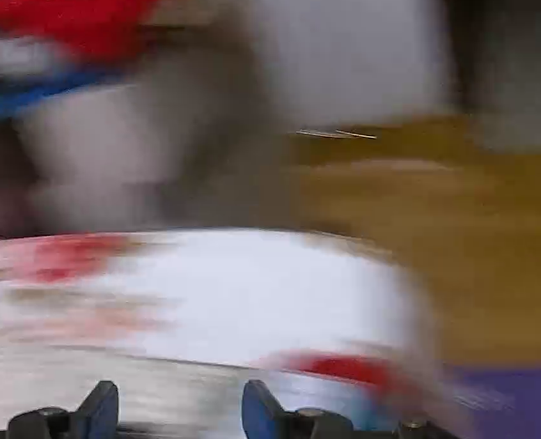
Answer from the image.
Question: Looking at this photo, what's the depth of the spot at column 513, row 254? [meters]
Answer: It's roughly 1.05 m from the lens.

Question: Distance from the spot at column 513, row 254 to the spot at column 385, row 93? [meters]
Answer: The distance is about 0.56 m.

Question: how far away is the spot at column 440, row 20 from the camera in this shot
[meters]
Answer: The depth is 1.17 m.

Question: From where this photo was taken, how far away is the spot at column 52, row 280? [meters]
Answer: The spot at column 52, row 280 sits about 0.41 m away.

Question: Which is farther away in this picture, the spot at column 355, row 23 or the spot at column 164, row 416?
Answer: The spot at column 355, row 23 is the more distant one.

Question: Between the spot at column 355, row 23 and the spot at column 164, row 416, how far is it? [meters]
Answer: It comes to 1.17 m.

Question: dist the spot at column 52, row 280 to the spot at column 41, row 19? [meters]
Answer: Somewhere around 0.25 m.

